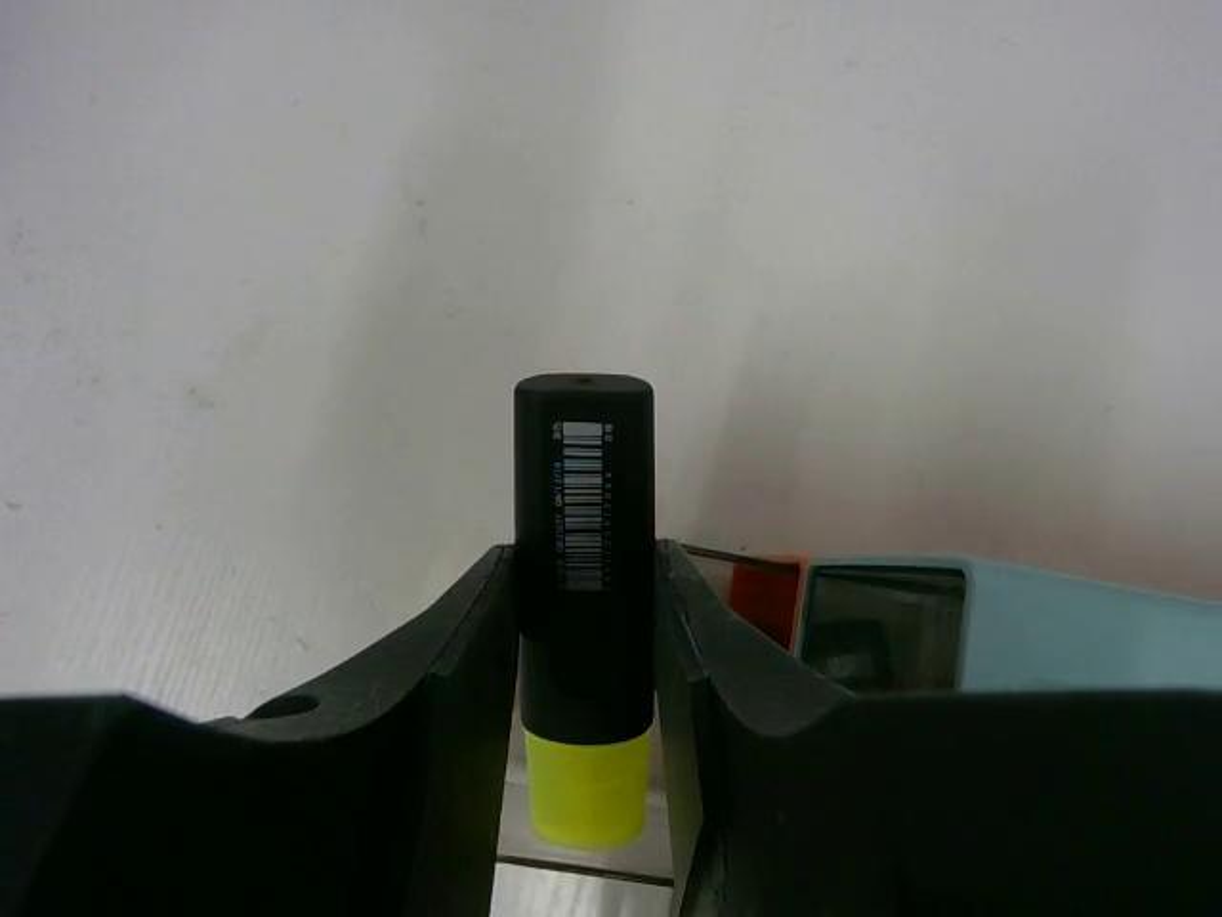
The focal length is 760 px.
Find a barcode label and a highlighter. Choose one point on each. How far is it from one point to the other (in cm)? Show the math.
Barcode label: pixel (583, 495), depth ≈ 13.1 cm
Highlighter: pixel (583, 428), depth ≈ 12.8 cm
Difference across the image ≈ 1.1 cm
Depth difference = 13.1 - 12.8 = 0.3 cm
Straight-line distance = √(difference across the image² + depth difference²) = √(1.1² + 0.3²) = 1.1 cm
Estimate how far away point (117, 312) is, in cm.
24.3
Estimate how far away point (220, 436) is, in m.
0.241
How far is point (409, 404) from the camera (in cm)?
24.7
